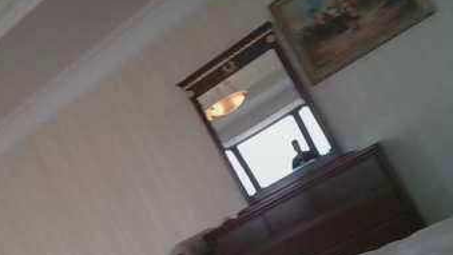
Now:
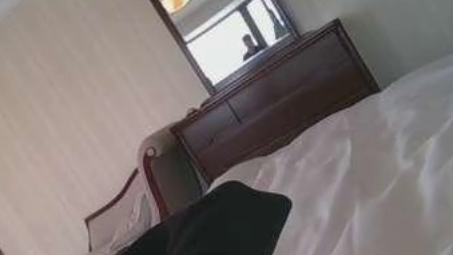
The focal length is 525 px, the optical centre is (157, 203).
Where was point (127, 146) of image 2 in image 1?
[161, 247]
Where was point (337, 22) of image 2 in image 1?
[378, 146]
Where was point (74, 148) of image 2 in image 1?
[110, 243]
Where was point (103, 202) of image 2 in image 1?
out of view
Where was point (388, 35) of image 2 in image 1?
[433, 160]
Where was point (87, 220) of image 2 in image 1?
out of view
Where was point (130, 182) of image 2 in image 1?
out of view
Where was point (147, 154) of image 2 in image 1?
out of view
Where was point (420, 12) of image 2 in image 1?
out of view
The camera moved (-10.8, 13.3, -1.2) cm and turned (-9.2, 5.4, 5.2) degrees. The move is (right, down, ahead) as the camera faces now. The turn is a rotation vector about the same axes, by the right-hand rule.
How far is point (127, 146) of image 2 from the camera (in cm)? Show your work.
Match in image 1: (161, 247)
Lens distortion: small
With the camera's turn undone = (161, 247) rotated by (9.2, -5.4, -5.2) degrees = (112, 164)
Shift in y = 164 - 146 = 18 px
Pixels from centre = 164 - 203 = -39 px
Depth = (focal length × move down - pixels from centre × move ahead) / shift = (525 × 13.3 - (-39) × (-1.2)) / 18 = (6982.5 - 46.8) / 18 = 6935.7 / 18 = 385.3 cm
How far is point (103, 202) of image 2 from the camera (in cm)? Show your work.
Match in image 1: out of view, so can't triangulate
Estimated depth ≈ 405.3 cm
